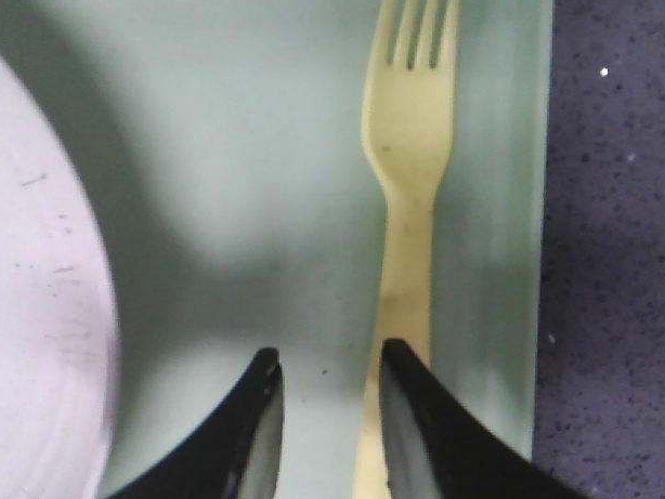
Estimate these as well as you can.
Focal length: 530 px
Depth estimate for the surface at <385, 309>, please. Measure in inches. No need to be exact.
Maybe 6 in.

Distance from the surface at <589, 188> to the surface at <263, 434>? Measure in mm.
About 118 mm.

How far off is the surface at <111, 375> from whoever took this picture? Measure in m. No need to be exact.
Depth: 0.13 m.

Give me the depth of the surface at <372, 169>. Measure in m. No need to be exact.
Estimated at 0.15 m.

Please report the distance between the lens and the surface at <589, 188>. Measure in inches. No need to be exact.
The depth is 6 in.

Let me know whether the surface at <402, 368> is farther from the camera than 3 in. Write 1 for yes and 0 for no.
1

